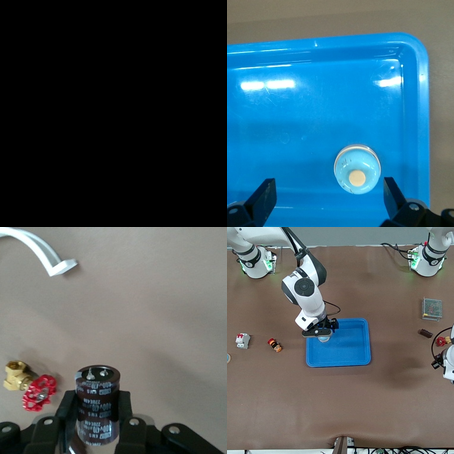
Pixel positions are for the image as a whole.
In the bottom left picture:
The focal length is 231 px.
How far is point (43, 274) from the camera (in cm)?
28.6
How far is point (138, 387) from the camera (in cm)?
28.8
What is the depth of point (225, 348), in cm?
24.9
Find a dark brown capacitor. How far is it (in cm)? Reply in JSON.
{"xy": [95, 408], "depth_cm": 14.5}
